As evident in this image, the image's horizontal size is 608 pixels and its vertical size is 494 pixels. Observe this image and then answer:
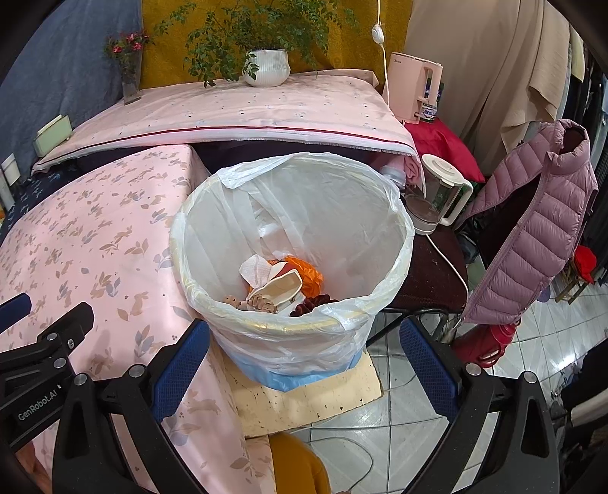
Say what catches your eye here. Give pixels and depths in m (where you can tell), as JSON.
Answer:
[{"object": "quilted mauve jacket", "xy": [532, 228]}, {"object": "stained cream slab", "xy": [304, 399], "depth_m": 0.341}, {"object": "cream paper cup", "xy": [281, 287], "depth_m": 0.333}, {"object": "orange wrapper", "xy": [308, 272], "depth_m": 0.394}, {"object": "glass kettle", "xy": [437, 198]}, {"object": "trash bin", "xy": [293, 334], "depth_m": 0.159}]

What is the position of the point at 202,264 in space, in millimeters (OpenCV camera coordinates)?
(-118, 10, 252)

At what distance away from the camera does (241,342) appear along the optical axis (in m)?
0.171

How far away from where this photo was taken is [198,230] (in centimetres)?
24.9

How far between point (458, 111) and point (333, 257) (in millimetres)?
989

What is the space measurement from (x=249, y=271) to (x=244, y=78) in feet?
2.205

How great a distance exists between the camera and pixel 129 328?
0.156 m

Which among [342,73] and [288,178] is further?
[342,73]

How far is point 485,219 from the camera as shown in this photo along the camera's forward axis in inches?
24.43

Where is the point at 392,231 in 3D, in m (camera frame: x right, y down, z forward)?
(0.100, -0.027, 0.258)

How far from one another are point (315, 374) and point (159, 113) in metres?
0.707

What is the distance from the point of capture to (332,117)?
1.351 ft

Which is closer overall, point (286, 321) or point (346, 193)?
point (286, 321)

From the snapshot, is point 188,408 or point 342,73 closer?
point 188,408

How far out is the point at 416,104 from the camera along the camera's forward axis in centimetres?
59.5

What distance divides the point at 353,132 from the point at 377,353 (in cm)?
82.9

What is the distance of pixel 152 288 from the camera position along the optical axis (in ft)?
0.598

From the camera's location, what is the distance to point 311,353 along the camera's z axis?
177mm
